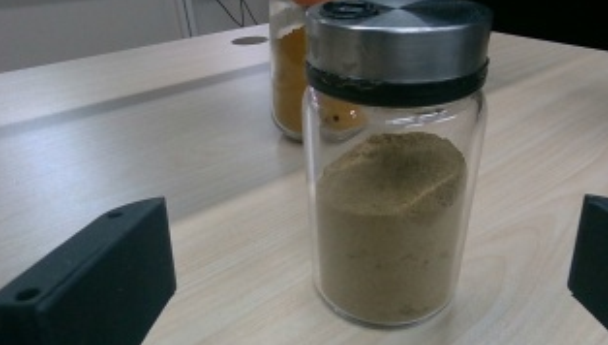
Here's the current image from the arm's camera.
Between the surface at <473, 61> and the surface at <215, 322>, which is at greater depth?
surface at <215, 322>
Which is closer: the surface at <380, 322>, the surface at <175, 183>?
surface at <380, 322>
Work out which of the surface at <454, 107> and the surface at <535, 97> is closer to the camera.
surface at <454, 107>
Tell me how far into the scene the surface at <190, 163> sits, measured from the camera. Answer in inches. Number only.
14.2
